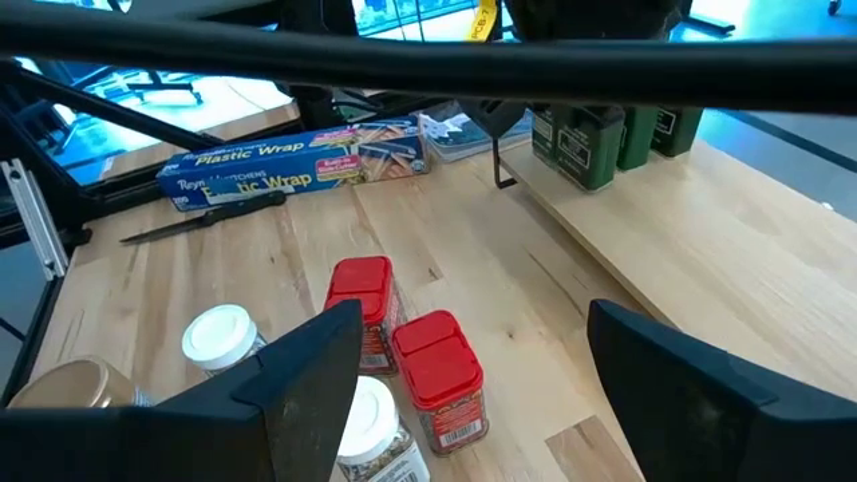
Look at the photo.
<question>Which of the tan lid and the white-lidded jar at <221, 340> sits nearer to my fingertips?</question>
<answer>the white-lidded jar</answer>
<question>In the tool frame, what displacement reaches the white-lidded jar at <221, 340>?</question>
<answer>0.150 m left / 0.101 m down / 0.143 m forward</answer>
